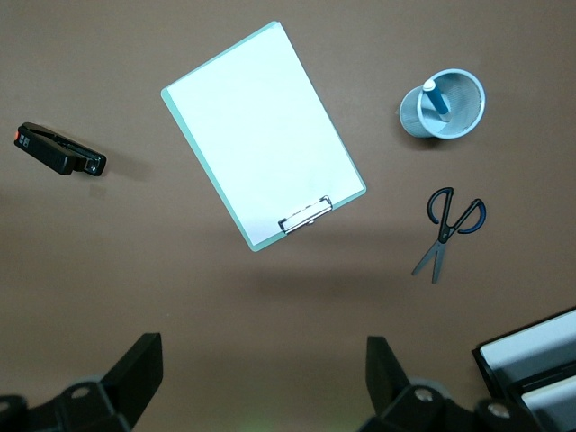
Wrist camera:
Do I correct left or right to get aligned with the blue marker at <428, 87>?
right
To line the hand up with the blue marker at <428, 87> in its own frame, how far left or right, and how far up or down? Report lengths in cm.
18.9 right, 19.1 up
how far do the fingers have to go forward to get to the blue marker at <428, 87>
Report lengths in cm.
29.7
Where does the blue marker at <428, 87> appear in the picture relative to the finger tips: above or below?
above
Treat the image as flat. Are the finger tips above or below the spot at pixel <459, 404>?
above
